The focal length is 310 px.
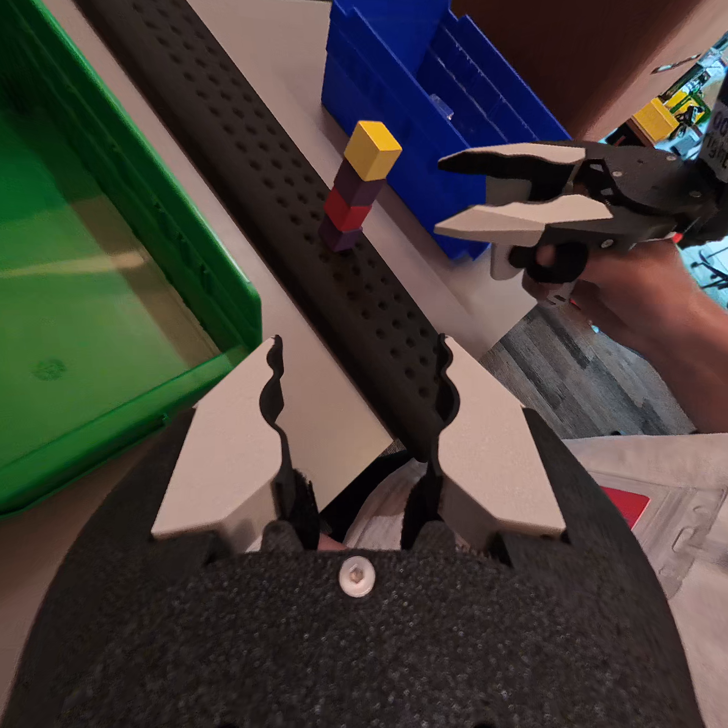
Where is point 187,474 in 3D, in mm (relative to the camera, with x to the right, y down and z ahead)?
(-40, 25, 70)

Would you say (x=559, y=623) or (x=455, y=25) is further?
(x=455, y=25)

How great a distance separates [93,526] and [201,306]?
18.7cm

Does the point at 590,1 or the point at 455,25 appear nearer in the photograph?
the point at 590,1

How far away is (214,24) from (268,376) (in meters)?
0.502

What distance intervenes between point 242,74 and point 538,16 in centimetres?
37.9

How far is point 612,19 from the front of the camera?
1.154 ft

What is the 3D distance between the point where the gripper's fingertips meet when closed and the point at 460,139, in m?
0.255

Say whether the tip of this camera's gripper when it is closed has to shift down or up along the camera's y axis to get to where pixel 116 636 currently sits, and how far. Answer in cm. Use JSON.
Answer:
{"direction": "down", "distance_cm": 5.6}

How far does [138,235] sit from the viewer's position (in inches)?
9.36

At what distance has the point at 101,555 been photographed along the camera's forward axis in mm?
56

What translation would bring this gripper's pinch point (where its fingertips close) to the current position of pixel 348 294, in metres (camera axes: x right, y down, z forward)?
(-0.014, -0.049, 0.125)

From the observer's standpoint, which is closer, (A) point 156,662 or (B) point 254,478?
(A) point 156,662

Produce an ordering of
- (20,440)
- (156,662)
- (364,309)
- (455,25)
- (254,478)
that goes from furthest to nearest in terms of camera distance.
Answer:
(455,25)
(364,309)
(20,440)
(254,478)
(156,662)

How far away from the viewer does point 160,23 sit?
0.295 m

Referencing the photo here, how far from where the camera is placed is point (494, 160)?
225mm

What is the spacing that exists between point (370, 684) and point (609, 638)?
0.037m

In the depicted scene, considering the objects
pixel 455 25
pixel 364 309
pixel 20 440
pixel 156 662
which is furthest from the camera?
pixel 455 25

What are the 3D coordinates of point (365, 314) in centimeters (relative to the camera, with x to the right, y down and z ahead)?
(0.2, -4.5, 27.7)

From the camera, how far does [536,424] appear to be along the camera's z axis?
85 millimetres

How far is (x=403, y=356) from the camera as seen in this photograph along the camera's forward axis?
0.899 feet

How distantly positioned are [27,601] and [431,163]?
0.451 m

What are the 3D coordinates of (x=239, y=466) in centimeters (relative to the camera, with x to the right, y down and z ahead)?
(-2.9, 2.4, 7.2)

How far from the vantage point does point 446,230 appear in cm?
19.8

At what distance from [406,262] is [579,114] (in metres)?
0.345

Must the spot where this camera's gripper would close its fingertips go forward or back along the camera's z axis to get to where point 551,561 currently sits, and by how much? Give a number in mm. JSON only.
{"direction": "back", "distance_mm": 97}

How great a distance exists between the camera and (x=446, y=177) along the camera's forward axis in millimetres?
321
